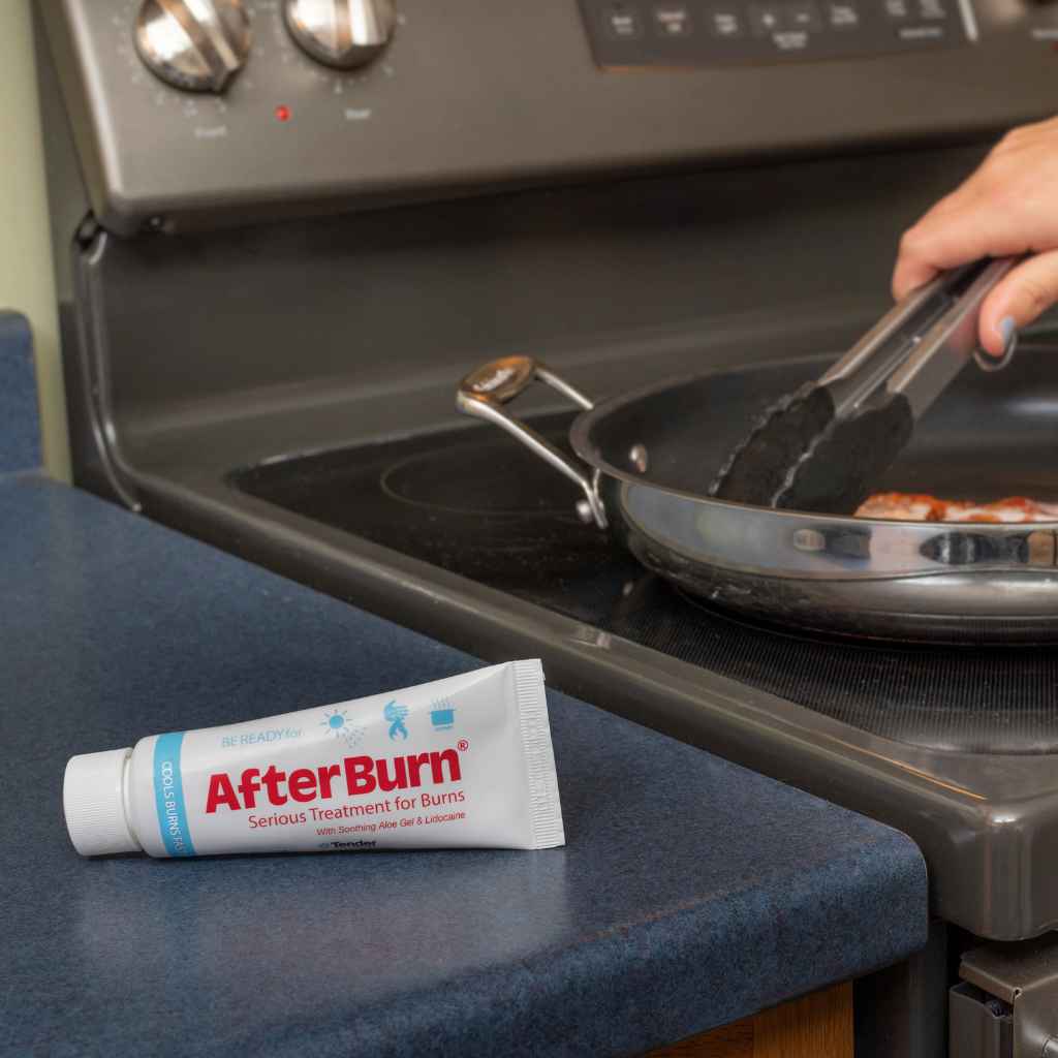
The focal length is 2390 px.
Give your best guess for how wide the metal tongs @ (865, 402) is. Give it in inches. Answer: 1.3
Give me the longest visible dimension of the tube cap @ (97, 803). Give it in inches. Answer: 0.9
Compute the depth of the tube cap @ (97, 803) in camera coordinates. Give it in inches. Answer: 21.8
How much does the white squeeze tube @ (334, 779) measure along its longest side in inches? Answer: 4.4
From this vantage point, how far off is the white squeeze tube @ (334, 779) in inches? Answer: 21.7
